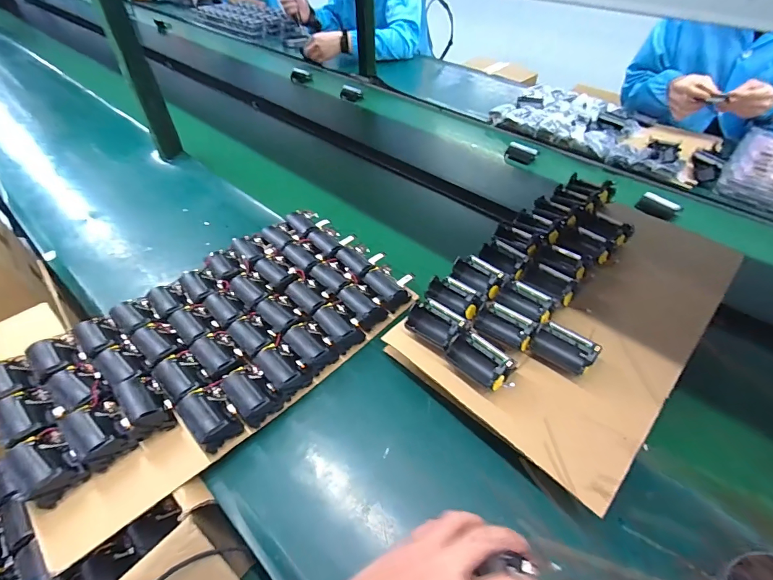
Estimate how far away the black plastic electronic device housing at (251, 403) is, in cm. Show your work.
Edges: (226, 376), (267, 417)
Physical size ≈ 7.3 cm
Apparent size = √((267 - 226)² + (417 - 376)²) = 58 px
Focal length ≈ 380 px
Depth = focal length · physical size / apparent size = 380 · 7.3 / 58 = 47.8 cm
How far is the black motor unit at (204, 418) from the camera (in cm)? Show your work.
Edges: (188, 393), (225, 443)
Physical size ≈ 7.4 cm
Apparent size = √((225 - 188)² + (443 - 393)²) = 62 px
Depth = focal length · physical size / apparent size = 380 · 7.4 / 62 = 45.4 cm
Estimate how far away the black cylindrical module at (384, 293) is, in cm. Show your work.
Edges: (369, 270), (401, 306)
Physical size ≈ 7.5 cm
Apparent size = √((401 - 369)² + (306 - 270)²) = 48 px
Depth = focal length · physical size / apparent size = 380 · 7.5 / 48 = 59.4 cm
